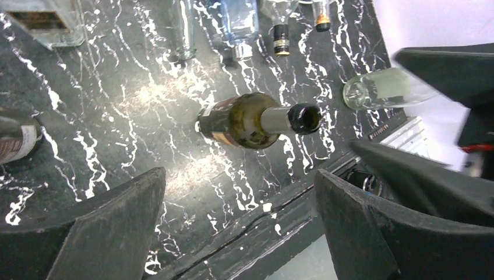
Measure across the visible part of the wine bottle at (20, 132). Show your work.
Actual size ≈ 5.8 cm
Endpoints: (20, 113), (20, 157)
Size in the image = 157 - 113 = 44 px
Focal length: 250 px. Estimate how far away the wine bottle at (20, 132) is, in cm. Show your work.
Depth = focal length · actual size / size in the image = 250 · 5.8 / 44 = 33.0 cm
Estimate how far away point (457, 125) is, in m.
0.63
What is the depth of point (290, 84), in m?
0.55
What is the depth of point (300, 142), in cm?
56.5
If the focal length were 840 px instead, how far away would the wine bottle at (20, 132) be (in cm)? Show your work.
Depth = focal length · actual size / size in the image = 840 · 5.8 / 44 = 110.7 cm
